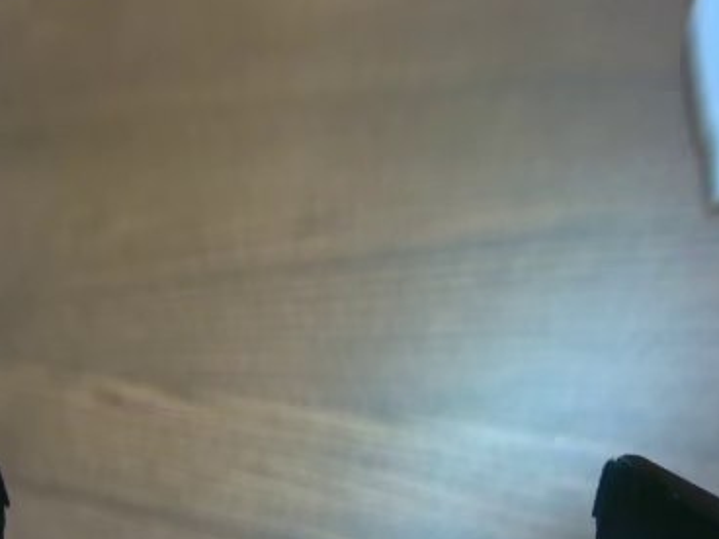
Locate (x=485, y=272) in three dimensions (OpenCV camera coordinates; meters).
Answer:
(0.072, 0.001, 0.373)

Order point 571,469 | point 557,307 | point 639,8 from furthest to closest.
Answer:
point 639,8, point 557,307, point 571,469

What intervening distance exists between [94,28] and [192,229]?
0.779 feet

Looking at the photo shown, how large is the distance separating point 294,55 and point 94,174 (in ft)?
0.605

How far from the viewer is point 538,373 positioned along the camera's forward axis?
1.148ft

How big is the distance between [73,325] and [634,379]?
1.208ft

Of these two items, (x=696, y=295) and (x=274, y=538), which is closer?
(x=696, y=295)

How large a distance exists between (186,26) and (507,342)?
35.6 centimetres

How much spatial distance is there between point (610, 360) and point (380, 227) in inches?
5.91

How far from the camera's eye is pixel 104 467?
16.19 inches

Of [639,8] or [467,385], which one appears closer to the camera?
[467,385]

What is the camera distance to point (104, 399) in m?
0.426

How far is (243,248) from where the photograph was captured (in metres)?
0.426

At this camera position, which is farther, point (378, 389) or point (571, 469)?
point (378, 389)

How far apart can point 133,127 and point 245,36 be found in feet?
0.374

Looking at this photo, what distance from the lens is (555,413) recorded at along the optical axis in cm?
34.2

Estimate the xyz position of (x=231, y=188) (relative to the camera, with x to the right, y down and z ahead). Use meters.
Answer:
(-0.091, -0.058, 0.443)

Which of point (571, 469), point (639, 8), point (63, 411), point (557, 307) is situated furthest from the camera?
point (63, 411)

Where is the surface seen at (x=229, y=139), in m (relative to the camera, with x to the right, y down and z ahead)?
(-0.095, -0.095, 0.455)

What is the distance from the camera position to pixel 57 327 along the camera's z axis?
0.455 meters

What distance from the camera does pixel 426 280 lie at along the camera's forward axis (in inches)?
15.04

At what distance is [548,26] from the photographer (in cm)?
40.5

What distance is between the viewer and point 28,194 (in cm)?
50.3
